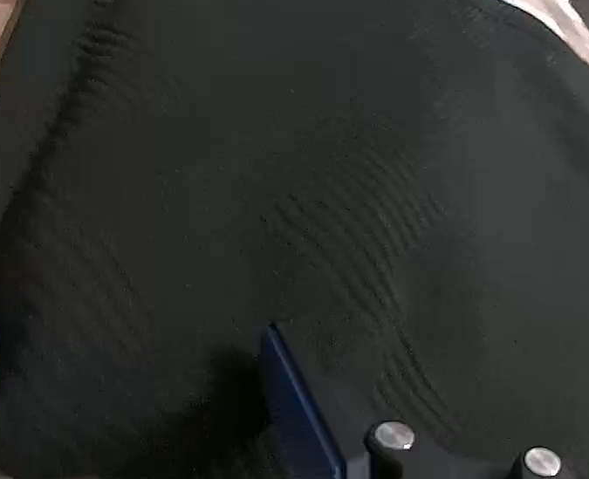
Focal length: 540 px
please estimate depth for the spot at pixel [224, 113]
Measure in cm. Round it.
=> 19 cm.
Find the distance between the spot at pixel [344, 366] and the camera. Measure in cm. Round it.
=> 16 cm.
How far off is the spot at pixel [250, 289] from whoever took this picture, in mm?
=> 158 mm.
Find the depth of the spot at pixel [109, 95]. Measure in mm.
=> 169 mm.
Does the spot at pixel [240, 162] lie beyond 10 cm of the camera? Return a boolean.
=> True
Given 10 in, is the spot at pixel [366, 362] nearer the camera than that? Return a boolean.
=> True
